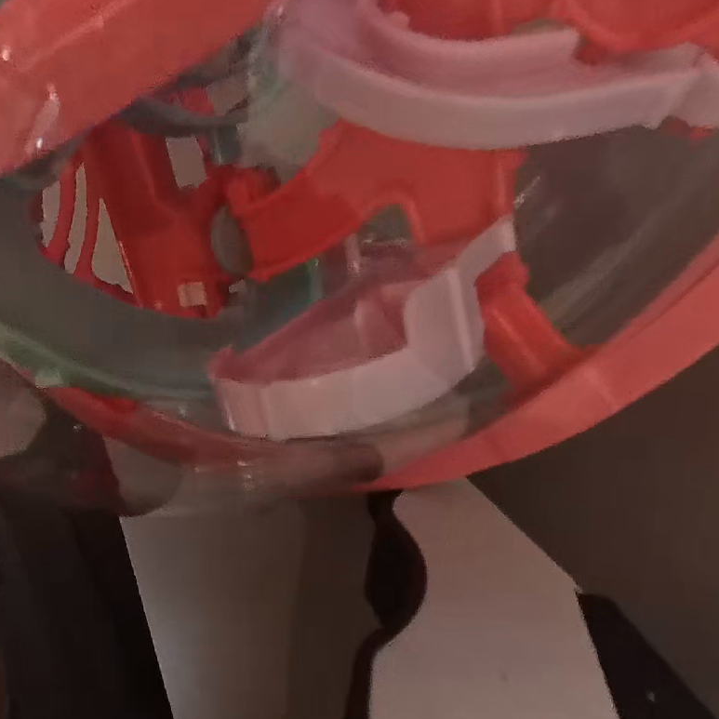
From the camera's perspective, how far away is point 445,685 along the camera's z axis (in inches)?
3.04

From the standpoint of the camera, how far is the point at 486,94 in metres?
0.065

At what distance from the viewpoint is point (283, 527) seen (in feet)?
0.569

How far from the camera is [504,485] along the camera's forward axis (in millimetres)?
135

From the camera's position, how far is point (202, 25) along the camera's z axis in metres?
0.054
